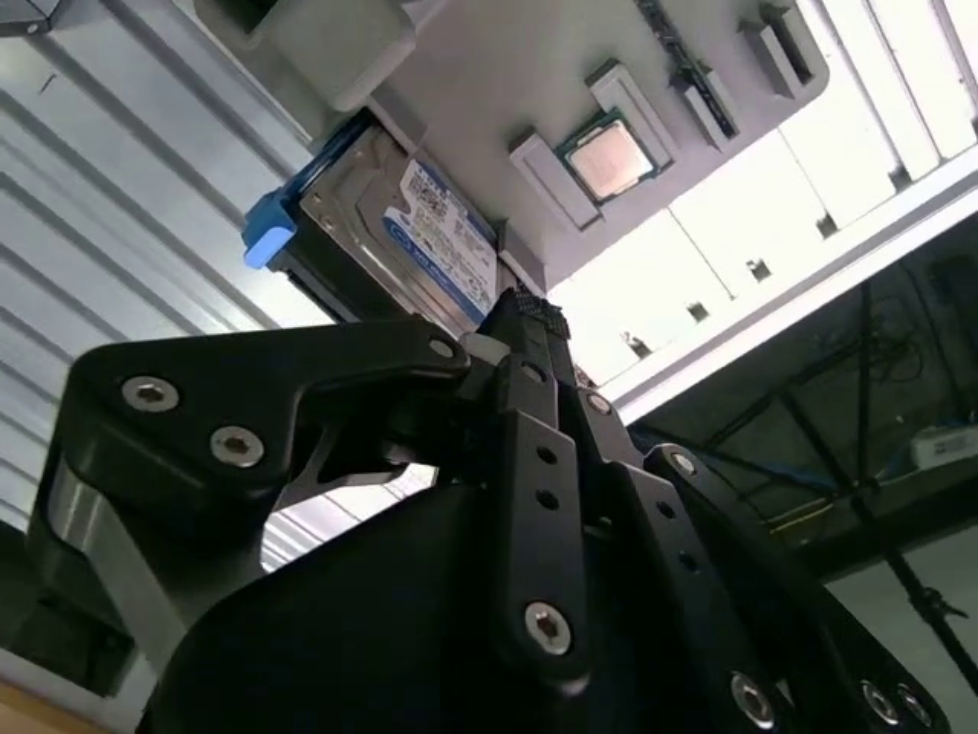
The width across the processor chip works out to 3 centimeters.
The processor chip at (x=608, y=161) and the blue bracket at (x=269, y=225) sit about 19 centimeters from each other.
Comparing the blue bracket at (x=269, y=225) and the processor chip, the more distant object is the processor chip.
